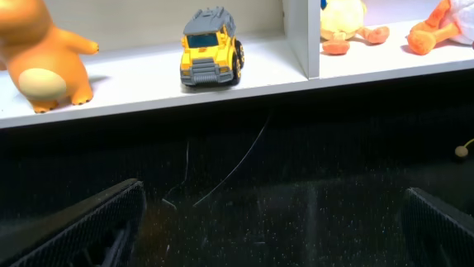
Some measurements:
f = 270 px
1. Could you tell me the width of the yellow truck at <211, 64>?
6.8 cm
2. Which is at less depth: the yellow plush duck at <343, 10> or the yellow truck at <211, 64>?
The yellow truck
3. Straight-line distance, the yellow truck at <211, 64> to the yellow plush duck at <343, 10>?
18.8 cm
